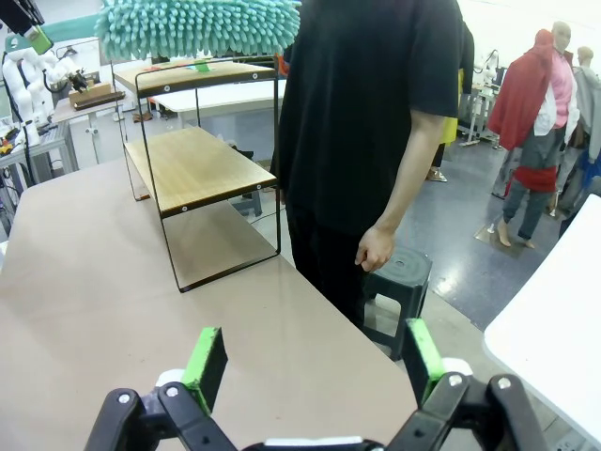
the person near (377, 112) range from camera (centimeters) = 60.7
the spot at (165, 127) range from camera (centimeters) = 452.4
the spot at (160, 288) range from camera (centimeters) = 56.1
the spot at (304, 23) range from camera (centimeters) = 65.0
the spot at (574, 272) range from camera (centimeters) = 60.1
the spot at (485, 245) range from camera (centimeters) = 215.7
